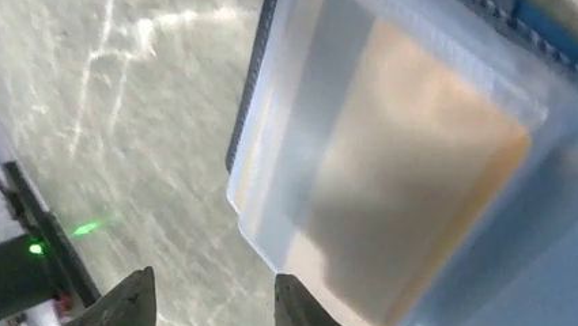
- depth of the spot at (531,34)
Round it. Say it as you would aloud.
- ten centimetres
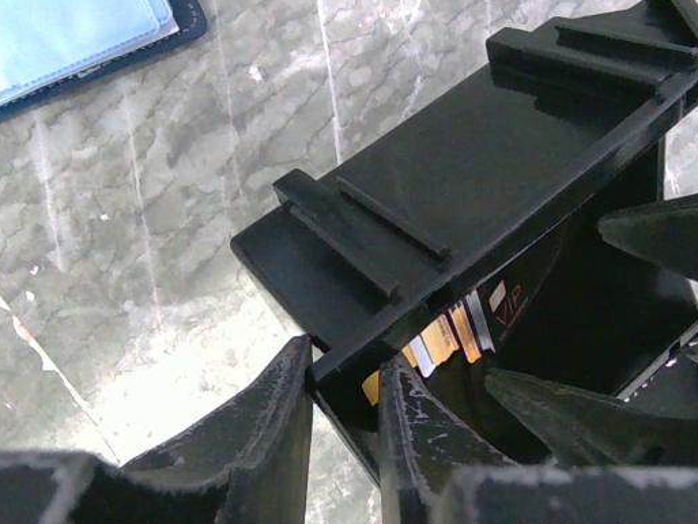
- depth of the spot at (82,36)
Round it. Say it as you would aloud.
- nineteen centimetres
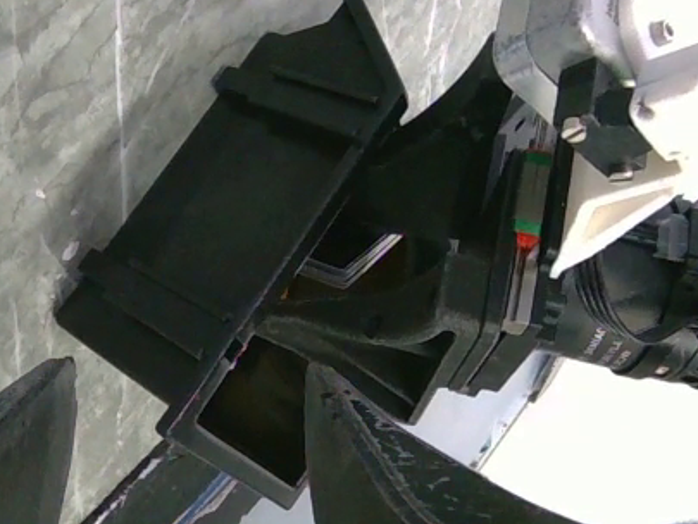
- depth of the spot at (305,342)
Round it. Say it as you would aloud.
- twenty-seven centimetres
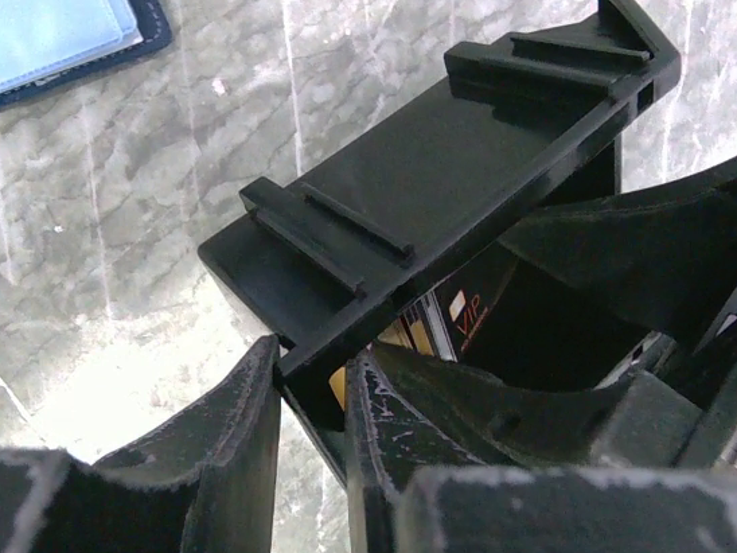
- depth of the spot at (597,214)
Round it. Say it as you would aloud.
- twenty centimetres
